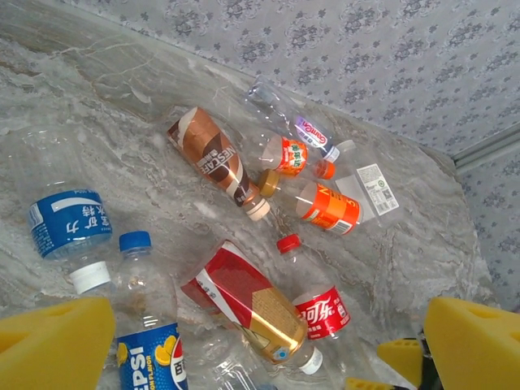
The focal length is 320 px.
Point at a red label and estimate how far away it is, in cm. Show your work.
Position in the image: (326, 313)
Edges: (314, 297), (332, 333)
Size in the image = √((332 − 314)² + (333 − 297)²) = 40 px
Physical size ≈ 4.6 cm
Depth = focal length × physical size ÷ size in the image = 320 × 4.6 ÷ 40 = 36.8 cm
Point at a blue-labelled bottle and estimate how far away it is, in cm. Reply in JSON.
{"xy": [150, 361], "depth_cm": 27.1}
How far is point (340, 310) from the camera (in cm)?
38.6
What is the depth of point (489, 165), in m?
0.815
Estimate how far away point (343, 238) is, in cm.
52.2
